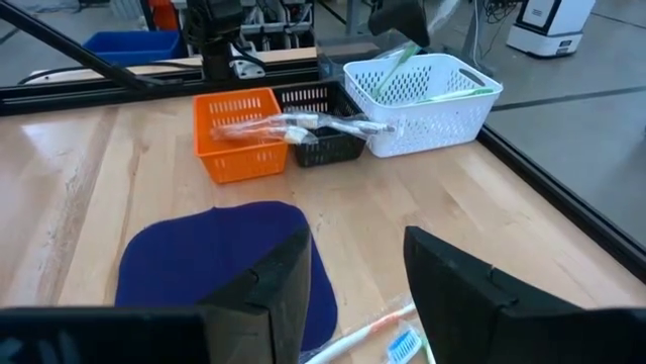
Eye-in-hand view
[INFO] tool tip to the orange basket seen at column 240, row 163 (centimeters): 30
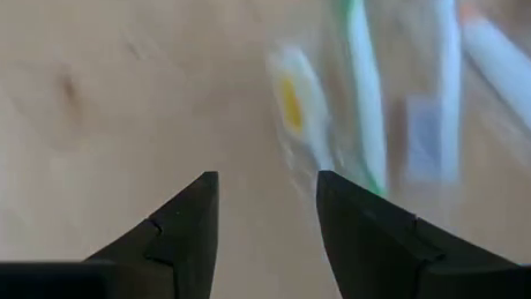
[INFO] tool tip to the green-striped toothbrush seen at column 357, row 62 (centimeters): 6
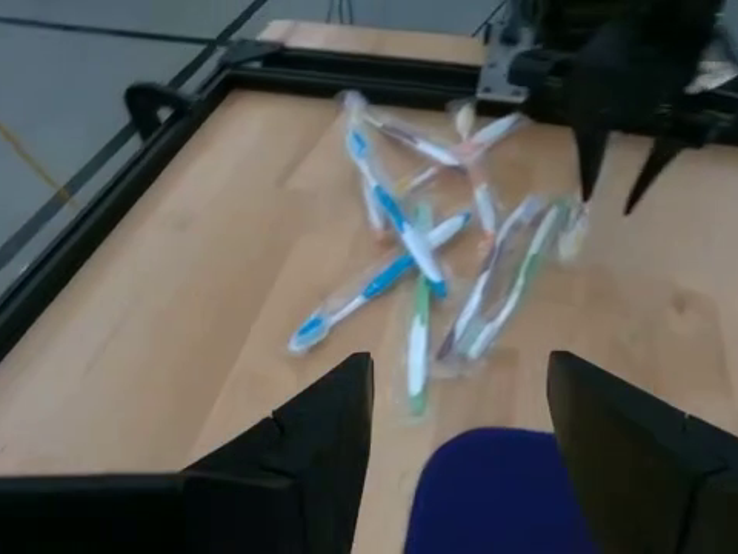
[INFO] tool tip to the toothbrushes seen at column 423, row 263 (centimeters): 26
